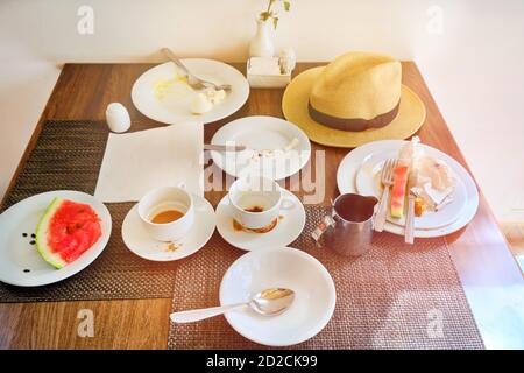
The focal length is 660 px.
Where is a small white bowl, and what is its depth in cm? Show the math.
Position in the image: (280, 276)
Opposite edges: (220, 287), (334, 303)
Apparent size = sqrt((334 - 220)^2 + (303 - 287)^2) = 115 px
Physical size: about 16.7 cm
Depth = focal length * physical size / apparent size = 660 * 16.7 / 115 = 95.8 cm
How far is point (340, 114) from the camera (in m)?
1.184
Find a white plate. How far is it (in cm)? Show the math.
Position in the image: (394, 146)
Opposite edges: (342, 160), (475, 210)
Apparent size = sqrt((475 - 342)^2 + (210 - 160)^2) = 142 px
Physical size: about 24.0 cm
Depth = focal length * physical size / apparent size = 660 * 24.0 / 142 = 111.5 cm
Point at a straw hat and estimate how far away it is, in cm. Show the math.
Position in the image: (354, 101)
Opposite edges: (282, 100), (423, 104)
Apparent size = sqrt((423 - 282)^2 + (104 - 100)^2) = 141 px
Physical size: about 25.7 cm
Depth = focal length * physical size / apparent size = 660 * 25.7 / 141 = 120.3 cm
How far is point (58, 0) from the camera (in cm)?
129.6
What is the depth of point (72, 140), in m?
1.196
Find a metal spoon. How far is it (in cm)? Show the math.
Position in the image: (256, 303)
Opposite edges: (171, 318), (294, 297)
Apparent size = sqrt((294 - 171)^2 + (318 - 297)^2) = 125 px
Physical size: about 17.8 cm
Depth = focal length * physical size / apparent size = 660 * 17.8 / 125 = 94.0 cm
